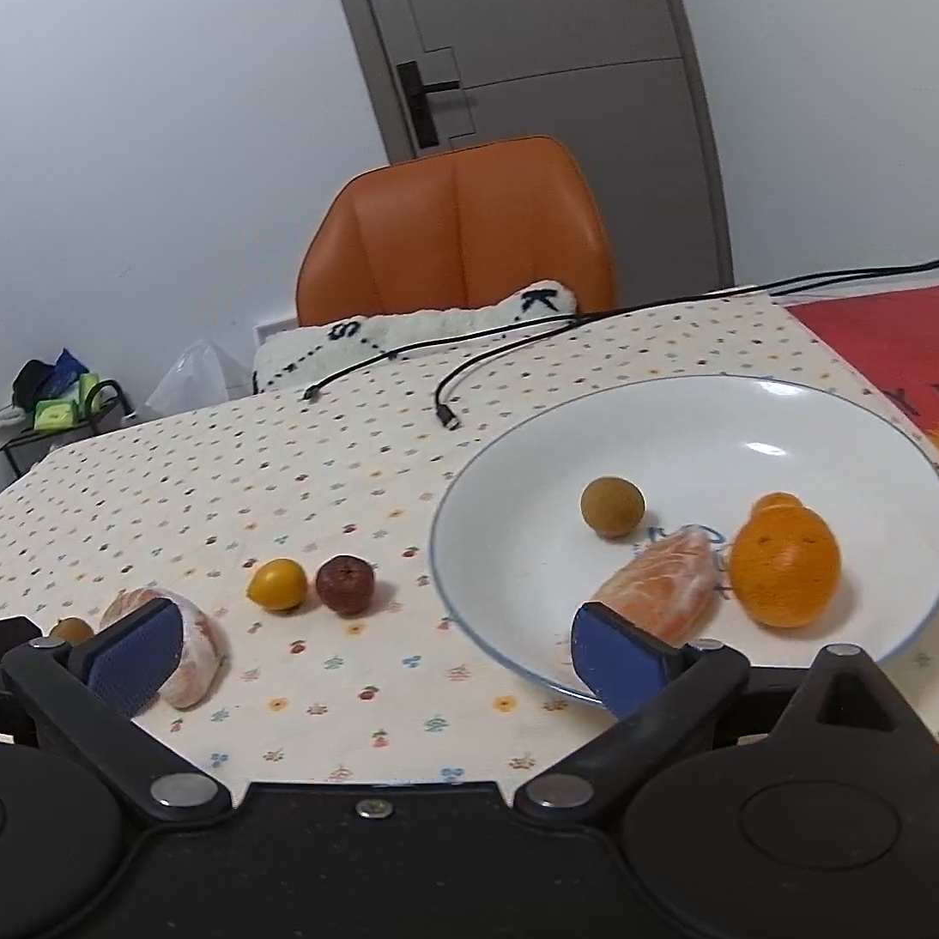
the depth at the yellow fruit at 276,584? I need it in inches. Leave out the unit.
11.2
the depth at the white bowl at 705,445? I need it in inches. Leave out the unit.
11.1
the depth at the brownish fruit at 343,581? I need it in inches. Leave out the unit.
10.7
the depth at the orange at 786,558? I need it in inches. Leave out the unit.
6.9
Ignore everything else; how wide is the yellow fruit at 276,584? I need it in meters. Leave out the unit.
0.025
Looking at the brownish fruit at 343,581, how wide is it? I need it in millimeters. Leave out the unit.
26
